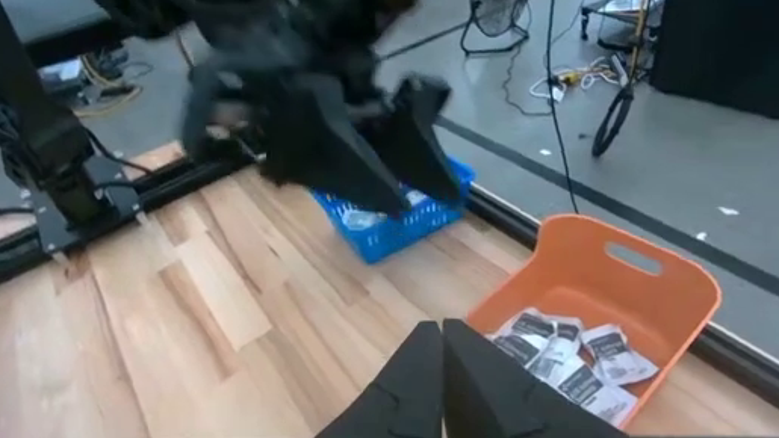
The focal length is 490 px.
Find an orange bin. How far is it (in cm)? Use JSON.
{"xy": [599, 277], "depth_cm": 42.4}
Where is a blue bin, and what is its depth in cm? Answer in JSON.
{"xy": [377, 233], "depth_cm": 49.5}
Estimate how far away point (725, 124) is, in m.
2.060
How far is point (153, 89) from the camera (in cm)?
330.5
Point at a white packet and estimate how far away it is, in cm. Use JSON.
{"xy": [622, 366], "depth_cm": 38.2}
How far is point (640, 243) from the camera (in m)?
0.383
